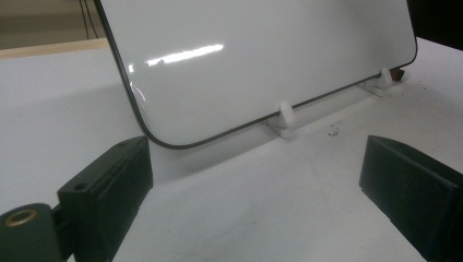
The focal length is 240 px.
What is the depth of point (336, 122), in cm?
26.1
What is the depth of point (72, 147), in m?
0.206
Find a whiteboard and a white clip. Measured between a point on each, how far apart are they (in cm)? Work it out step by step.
Whiteboard: at (218, 58), depth ≈ 19.4 cm
White clip: at (280, 122), depth ≈ 22.6 cm
Difference across the image ≈ 7.7 cm
Depth difference = 22.6 − 19.4 = 3.2 cm
Total distance = √(difference across the image² + depth difference²) = √(7.7² + 3.2²) = 8.3 cm
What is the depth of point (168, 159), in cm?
20.5
